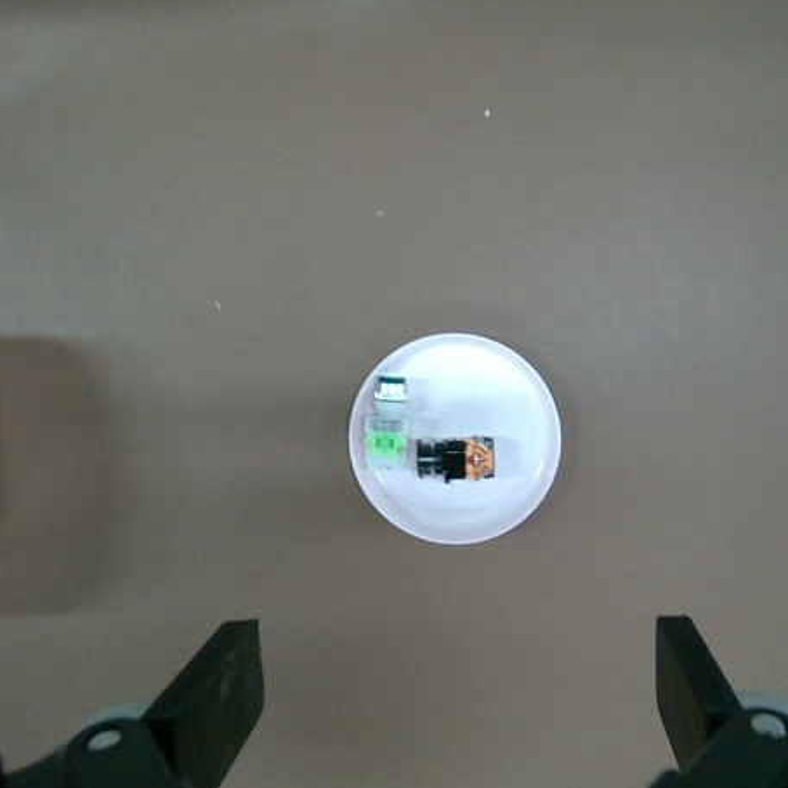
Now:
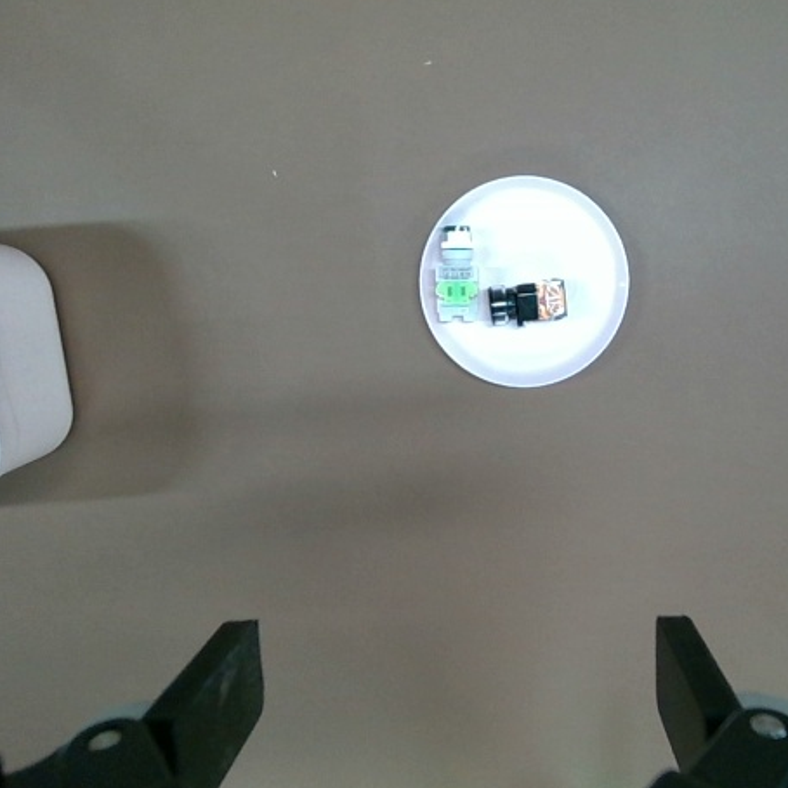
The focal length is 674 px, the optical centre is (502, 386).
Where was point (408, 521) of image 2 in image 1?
[319, 668]
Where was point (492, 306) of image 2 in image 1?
[419, 460]
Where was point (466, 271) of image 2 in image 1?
[396, 424]
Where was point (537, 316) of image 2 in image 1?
[463, 475]
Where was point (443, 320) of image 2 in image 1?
[370, 469]
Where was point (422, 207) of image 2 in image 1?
[359, 354]
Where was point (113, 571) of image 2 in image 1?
[4, 695]
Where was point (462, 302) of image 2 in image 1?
[389, 455]
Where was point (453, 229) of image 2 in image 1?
[388, 381]
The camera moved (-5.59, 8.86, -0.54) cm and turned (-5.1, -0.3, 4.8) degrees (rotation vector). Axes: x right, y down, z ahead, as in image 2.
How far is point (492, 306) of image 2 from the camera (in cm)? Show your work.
Same point in image 1: (419, 460)
Lens distortion: small
With the camera's turn undone = (419, 460) rotated by (5.1, 0.3, -4.8) degrees = (427, 406)
Disparity in y = 406 - 306 = 100 px
Pixels from centre = 406 - 386 = 20 px
Depth = (focal length × move down - pixels from centre × move ahead) / disparity = (674 × 8.86 - 20 × (-0.54)) / 100 = (5971.64 - (-10.8)) / 100 = 5982.44 / 100 = 59.8 cm
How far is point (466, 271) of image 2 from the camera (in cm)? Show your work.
Same point in image 1: (396, 424)
Lens distortion: small
With the camera's turn undone = (396, 424) rotated by (5.1, 0.3, -4.8) degrees = (401, 373)
Disparity in y = 373 - 271 = 102 px
Pixels from centre = 373 - 386 = -13 px
Depth = (focal length × move down - pixels from centre × move ahead) / disparity = (674 × 8.86 - (-13) × (-0.54)) / 102 = (5971.64 - 7.02) / 102 = 5964.62 / 102 = 58.5 cm
